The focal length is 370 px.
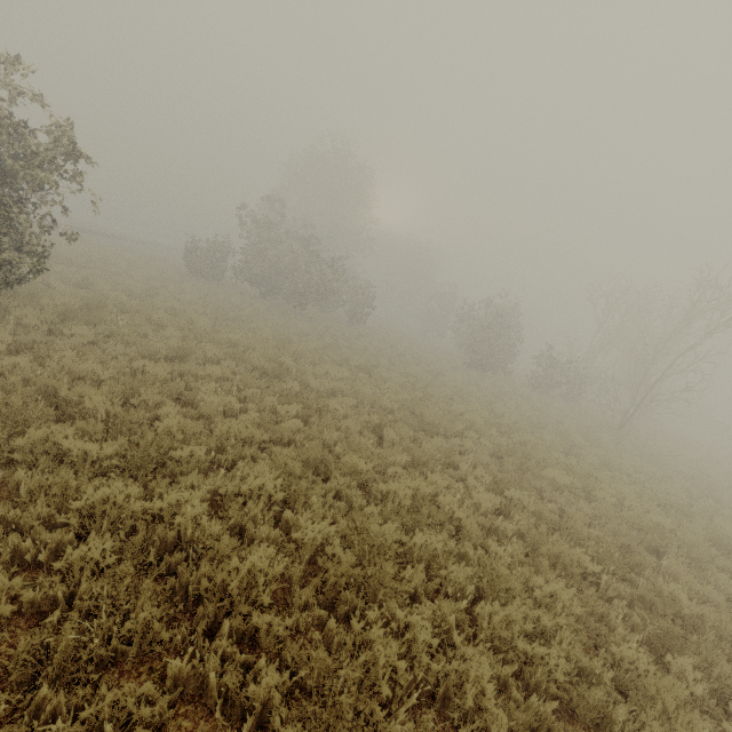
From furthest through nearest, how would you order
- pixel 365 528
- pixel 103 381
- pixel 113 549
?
pixel 103 381, pixel 365 528, pixel 113 549

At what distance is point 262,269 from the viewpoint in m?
28.6

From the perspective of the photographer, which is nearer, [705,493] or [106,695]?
[106,695]

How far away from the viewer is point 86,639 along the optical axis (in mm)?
2764

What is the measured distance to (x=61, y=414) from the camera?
21.0 ft

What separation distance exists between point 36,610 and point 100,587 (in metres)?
0.71

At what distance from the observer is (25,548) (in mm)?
3650

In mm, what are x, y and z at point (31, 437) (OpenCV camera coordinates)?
(-4303, 919, 4707)

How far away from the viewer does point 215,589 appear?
11.5 ft

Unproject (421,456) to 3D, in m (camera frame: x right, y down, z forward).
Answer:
(1.26, 2.07, 8.34)

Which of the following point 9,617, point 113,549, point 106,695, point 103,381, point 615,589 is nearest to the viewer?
point 106,695

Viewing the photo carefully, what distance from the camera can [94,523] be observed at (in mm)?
4195

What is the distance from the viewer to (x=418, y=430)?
10641 millimetres

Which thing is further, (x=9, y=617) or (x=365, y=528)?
(x=365, y=528)

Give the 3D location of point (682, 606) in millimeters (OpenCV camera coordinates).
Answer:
(5090, 3875, 5891)

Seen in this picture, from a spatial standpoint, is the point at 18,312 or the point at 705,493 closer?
the point at 18,312

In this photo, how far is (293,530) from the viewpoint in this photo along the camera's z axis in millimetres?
5117

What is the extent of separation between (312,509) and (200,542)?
5.51 ft

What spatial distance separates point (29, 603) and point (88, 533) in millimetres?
1061

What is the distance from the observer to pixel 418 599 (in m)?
4.75

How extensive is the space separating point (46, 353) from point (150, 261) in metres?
25.0
